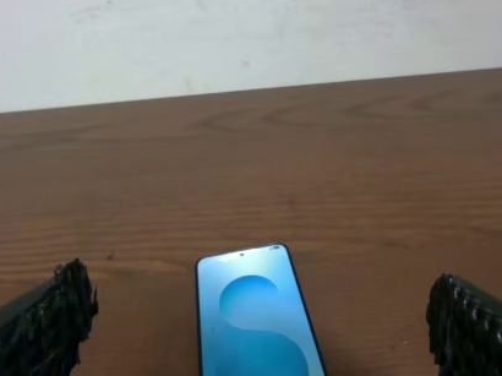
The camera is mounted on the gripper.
What's the left/right, up/down, in/out move that gets the jaws onto the phone at pixel [255, 331]? Answer in centimeters. Round it. Return JSON. Count right and up and forward as positive. -> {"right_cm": 0, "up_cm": -14, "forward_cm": 11}
